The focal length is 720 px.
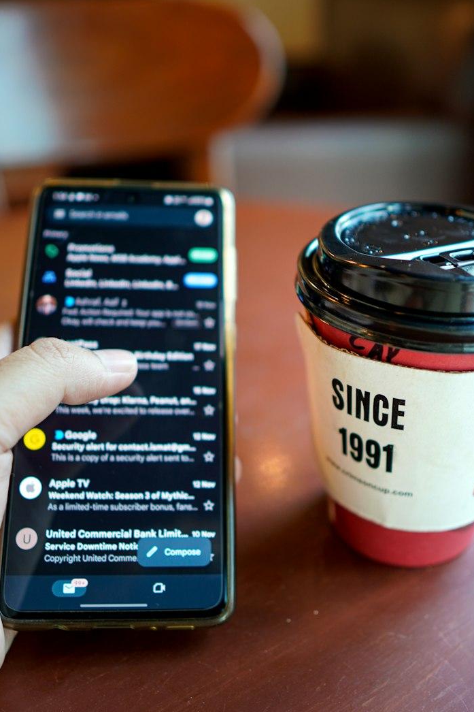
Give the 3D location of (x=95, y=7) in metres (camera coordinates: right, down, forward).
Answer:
(-0.25, -0.61, 1.30)

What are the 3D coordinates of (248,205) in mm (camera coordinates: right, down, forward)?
(16, -197, 953)

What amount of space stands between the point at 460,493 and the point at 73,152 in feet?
3.73

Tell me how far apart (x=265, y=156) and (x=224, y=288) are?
1334 millimetres

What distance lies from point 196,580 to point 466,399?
16 centimetres

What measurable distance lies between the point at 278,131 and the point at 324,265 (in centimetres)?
145

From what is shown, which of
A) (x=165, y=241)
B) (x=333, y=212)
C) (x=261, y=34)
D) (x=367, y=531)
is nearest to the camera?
(x=367, y=531)

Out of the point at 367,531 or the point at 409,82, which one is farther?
the point at 409,82

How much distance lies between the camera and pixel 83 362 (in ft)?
1.18

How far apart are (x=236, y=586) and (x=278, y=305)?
1.15ft

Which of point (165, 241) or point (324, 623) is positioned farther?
point (165, 241)

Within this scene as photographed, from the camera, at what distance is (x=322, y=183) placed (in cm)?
176

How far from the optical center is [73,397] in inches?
14.2

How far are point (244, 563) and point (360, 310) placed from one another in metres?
0.17

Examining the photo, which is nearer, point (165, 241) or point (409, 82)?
point (165, 241)

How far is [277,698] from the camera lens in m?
0.32

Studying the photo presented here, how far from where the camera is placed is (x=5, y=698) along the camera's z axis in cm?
32

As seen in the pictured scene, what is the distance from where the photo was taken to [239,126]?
1430 mm

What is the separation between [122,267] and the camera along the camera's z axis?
439mm

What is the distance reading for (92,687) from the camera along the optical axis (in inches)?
13.0

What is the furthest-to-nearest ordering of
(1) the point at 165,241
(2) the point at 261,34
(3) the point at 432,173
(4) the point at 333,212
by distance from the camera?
(3) the point at 432,173
(2) the point at 261,34
(4) the point at 333,212
(1) the point at 165,241

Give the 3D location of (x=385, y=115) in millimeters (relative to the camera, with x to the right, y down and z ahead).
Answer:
(366, -593, 1779)

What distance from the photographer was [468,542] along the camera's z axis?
0.39 m
